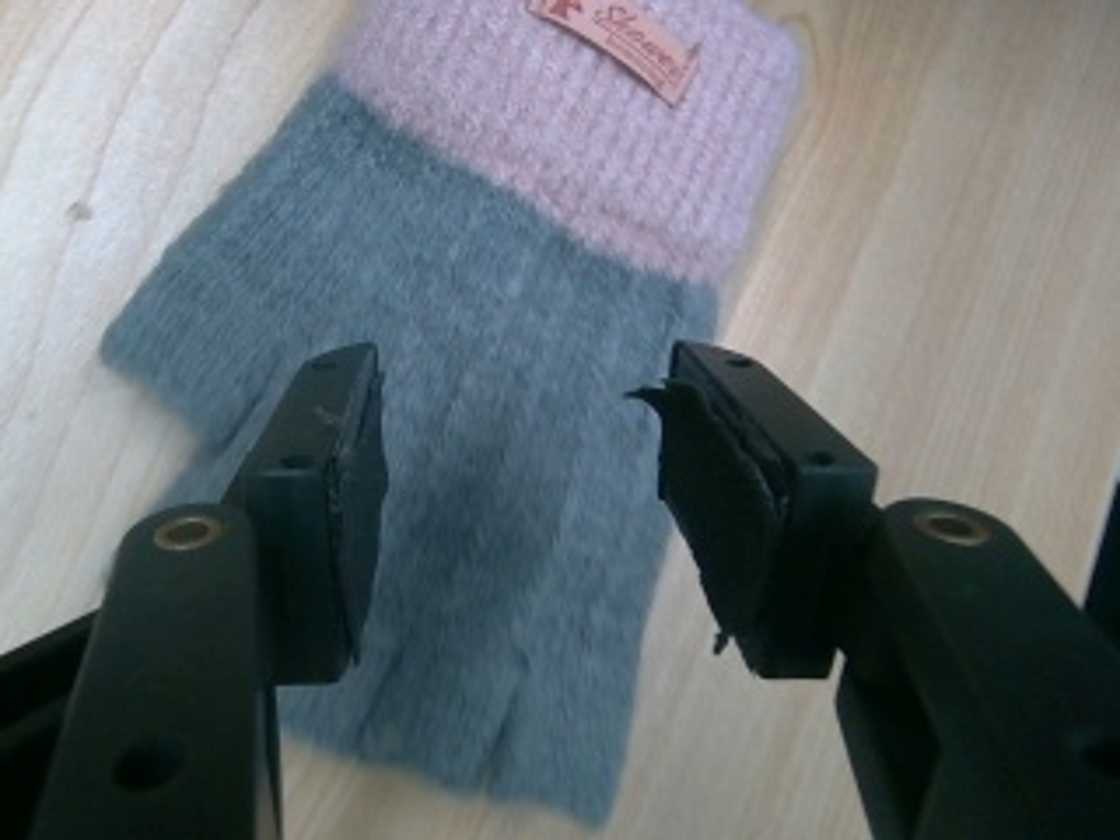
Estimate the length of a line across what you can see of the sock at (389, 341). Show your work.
Physical size ≈ 9.9 cm
Endpoints: (148, 280), (643, 407)
Size in the image = √((643 - 148)² + (407 - 280)²) = 511 px
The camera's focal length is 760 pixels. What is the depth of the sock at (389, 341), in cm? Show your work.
Depth = focal length · physical size / size in the image = 760 · 9.9 / 511 = 14.7 cm
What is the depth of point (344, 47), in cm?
14.8
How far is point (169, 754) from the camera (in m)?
0.05
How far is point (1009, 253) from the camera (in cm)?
18.7
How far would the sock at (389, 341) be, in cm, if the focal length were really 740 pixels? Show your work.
Depth = focal length · physical size / size in the image = 740 · 9.9 / 511 = 14.3 cm
